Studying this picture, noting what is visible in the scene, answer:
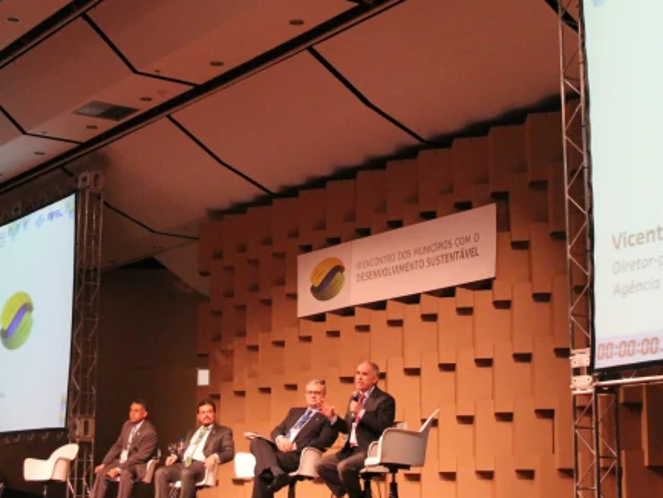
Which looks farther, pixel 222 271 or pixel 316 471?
pixel 222 271

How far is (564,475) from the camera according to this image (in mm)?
7669

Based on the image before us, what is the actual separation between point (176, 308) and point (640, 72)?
9959 millimetres

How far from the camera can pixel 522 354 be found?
8119mm

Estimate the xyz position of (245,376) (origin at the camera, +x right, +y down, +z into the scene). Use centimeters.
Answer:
(-78, 115, 1085)

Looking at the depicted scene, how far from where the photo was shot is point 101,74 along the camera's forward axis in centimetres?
917

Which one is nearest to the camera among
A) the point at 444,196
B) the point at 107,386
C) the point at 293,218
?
the point at 444,196

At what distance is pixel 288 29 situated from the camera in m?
8.10

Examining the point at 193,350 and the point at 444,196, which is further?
the point at 193,350

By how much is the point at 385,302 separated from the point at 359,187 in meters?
1.03

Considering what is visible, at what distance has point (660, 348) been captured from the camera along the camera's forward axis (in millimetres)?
5674

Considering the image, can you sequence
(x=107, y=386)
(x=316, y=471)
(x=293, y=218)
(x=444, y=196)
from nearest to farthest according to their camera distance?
(x=316, y=471) → (x=444, y=196) → (x=293, y=218) → (x=107, y=386)

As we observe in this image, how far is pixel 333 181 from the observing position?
1012cm

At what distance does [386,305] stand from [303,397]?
51.2 inches

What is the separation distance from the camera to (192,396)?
14868mm

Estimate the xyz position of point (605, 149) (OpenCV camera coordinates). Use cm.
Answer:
(141, -51, 610)

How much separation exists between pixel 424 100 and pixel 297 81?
3.33 ft

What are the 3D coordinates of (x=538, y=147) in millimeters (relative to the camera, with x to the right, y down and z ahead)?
(1414, -691, 8108)

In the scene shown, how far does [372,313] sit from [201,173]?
7.70 feet

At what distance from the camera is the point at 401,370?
906cm

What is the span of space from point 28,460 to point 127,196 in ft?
9.52

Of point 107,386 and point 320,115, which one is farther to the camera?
point 107,386

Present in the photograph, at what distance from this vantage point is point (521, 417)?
8006mm
